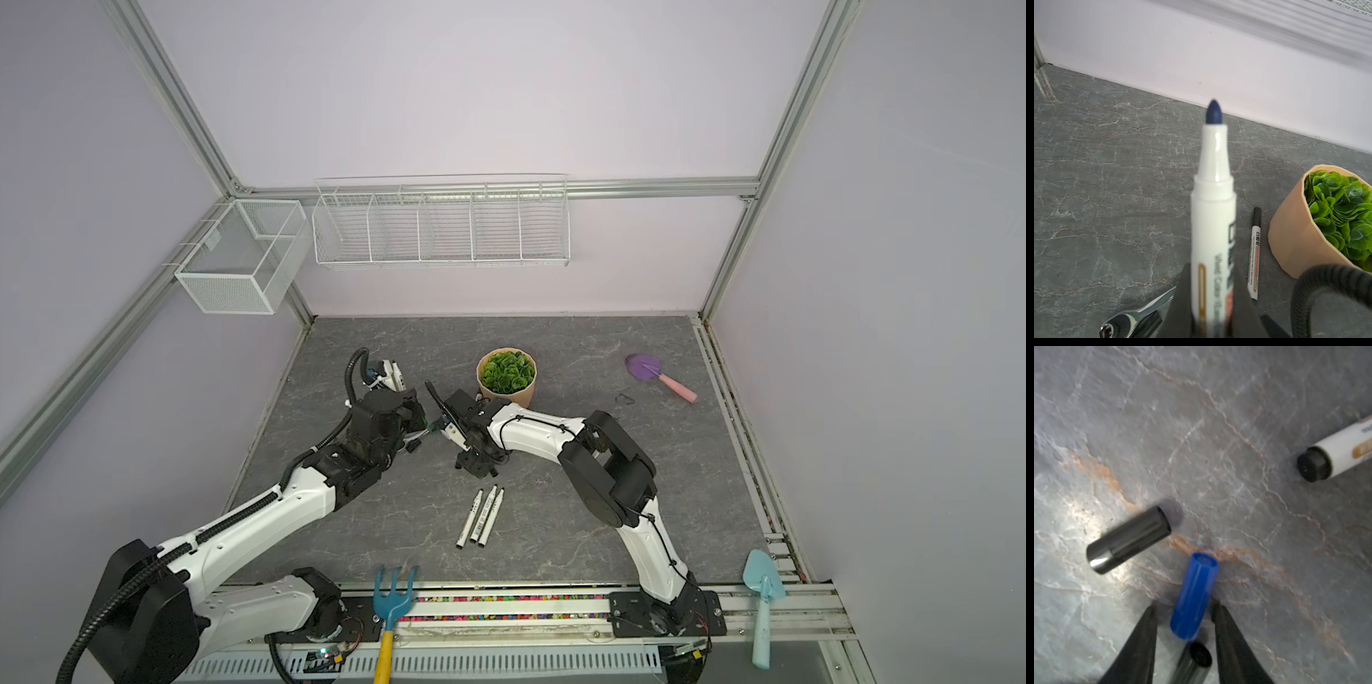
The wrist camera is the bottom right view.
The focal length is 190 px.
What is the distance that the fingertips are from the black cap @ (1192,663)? 2.0 cm
